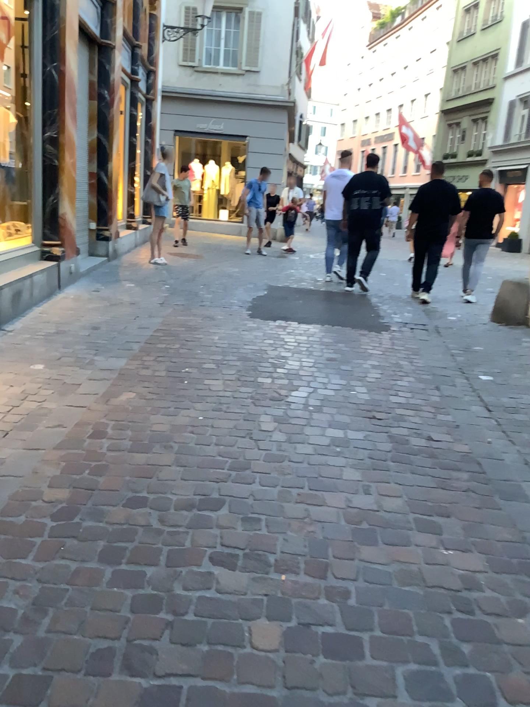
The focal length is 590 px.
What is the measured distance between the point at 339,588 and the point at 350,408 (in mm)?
1635

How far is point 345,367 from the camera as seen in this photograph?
4211mm

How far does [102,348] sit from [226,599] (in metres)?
2.85

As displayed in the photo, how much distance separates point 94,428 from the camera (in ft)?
9.66

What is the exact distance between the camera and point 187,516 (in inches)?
86.7

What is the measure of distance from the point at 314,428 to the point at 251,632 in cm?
154

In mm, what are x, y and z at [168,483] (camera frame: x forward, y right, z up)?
(2438, -395, -568)

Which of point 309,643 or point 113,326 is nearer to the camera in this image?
point 309,643

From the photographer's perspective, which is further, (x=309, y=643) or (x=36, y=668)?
(x=309, y=643)

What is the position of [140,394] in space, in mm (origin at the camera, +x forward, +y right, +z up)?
(3428, -715, -286)

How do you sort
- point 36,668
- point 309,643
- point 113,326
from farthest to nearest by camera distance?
1. point 113,326
2. point 309,643
3. point 36,668

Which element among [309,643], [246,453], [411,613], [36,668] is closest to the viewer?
[36,668]

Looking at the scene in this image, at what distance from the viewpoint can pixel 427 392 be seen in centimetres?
386

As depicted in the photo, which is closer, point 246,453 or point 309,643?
point 309,643

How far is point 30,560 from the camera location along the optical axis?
191 centimetres

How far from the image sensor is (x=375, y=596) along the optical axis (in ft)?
6.00

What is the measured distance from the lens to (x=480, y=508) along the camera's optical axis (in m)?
2.44

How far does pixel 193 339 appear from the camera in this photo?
466 cm

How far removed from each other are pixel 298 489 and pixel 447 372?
229 centimetres

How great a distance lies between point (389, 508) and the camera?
2.36m

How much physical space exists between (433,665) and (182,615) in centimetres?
70

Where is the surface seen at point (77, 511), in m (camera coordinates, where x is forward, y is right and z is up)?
(2.20, -0.70, -0.62)

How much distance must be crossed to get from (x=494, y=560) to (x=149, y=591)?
47.0 inches
